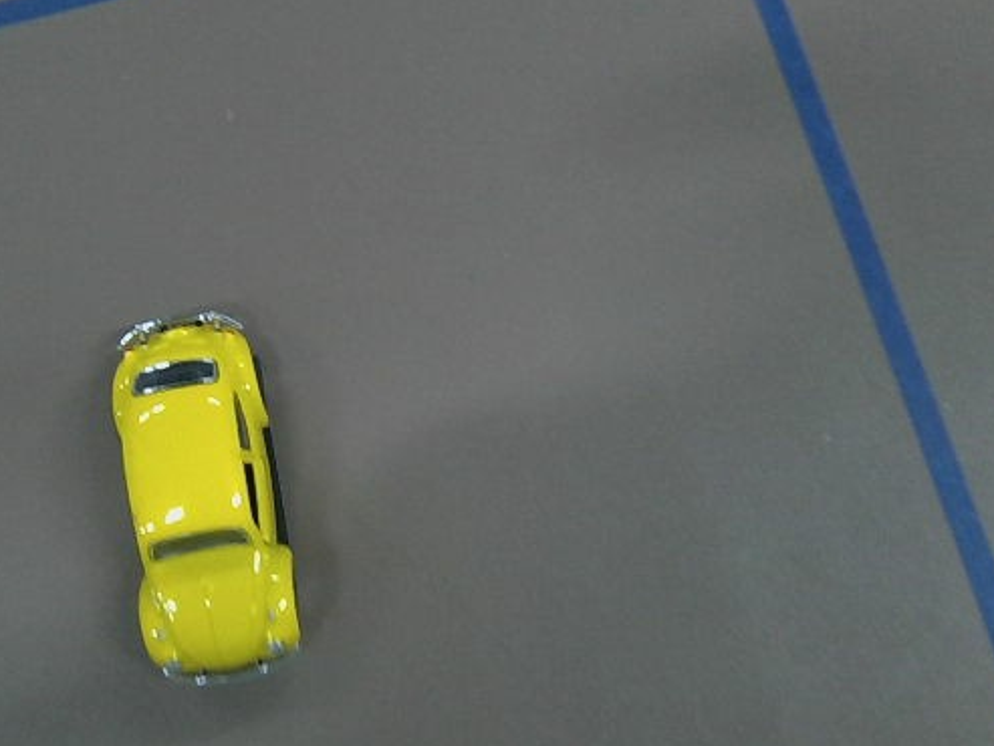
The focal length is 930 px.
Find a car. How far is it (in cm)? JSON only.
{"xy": [216, 595], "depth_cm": 28.2}
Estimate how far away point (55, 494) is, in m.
0.33
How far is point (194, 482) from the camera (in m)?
0.28
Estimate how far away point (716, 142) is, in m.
0.34
